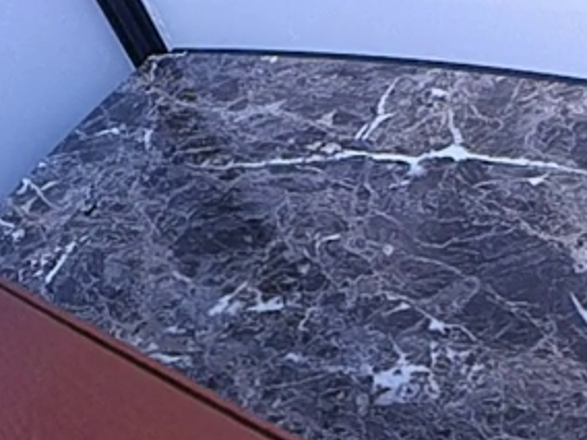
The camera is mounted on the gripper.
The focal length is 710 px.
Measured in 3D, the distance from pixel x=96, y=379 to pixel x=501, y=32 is 0.44 m.
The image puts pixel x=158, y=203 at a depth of 0.49 m.
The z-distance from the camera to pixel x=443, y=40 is 0.51 m.
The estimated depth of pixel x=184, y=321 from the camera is 0.39 m.
